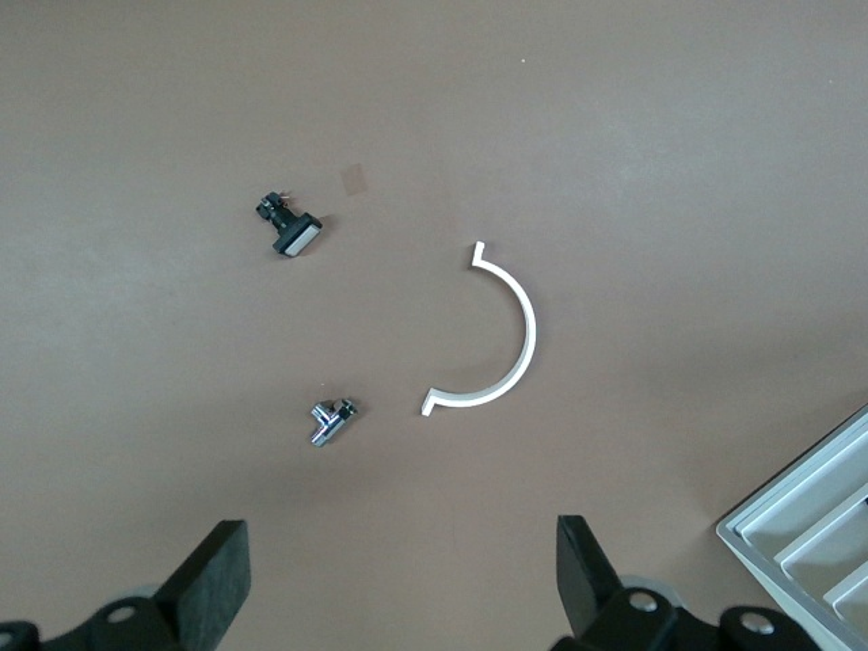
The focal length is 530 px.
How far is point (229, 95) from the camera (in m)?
0.545
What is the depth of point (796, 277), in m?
0.568
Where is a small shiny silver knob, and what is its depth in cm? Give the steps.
Pixel: (330, 421)
Edges: (314, 405), (338, 429)
Size in the image = √((338 − 314)² + (429 − 405)²) = 34 px
Actual size ≈ 3.7 cm
Depth = focal length × actual size / size in the image = 530 × 3.7 / 34 = 57.7 cm
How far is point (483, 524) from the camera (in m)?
0.600
